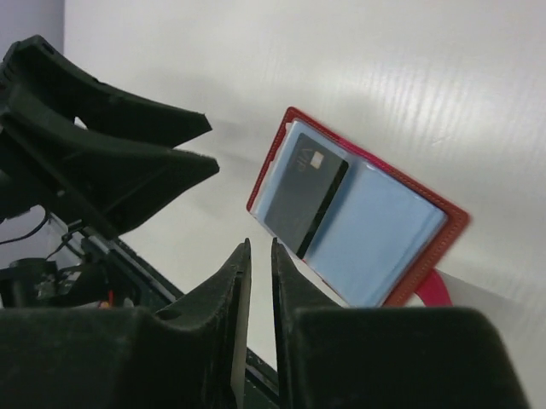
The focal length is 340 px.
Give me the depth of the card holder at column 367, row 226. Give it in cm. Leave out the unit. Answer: 23.3
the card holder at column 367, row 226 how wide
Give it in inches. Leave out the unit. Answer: 3.9
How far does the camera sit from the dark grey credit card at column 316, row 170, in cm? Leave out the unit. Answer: 25.3
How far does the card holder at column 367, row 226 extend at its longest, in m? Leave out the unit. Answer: 0.159
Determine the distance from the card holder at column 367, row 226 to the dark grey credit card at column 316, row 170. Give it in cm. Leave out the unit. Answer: 5.6
